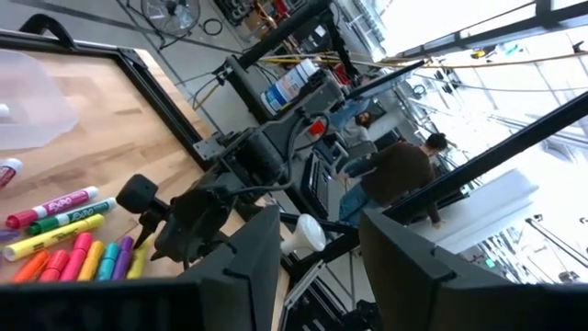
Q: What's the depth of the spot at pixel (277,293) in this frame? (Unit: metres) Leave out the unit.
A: 0.722
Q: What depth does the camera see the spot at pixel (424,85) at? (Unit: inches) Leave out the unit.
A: 189.0
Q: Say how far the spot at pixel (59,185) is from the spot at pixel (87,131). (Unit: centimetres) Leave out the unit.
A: 13.5
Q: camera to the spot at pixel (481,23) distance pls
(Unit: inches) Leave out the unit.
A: 90.3
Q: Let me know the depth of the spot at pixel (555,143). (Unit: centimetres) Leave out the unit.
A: 354.8
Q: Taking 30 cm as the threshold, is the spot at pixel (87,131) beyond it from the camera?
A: Yes
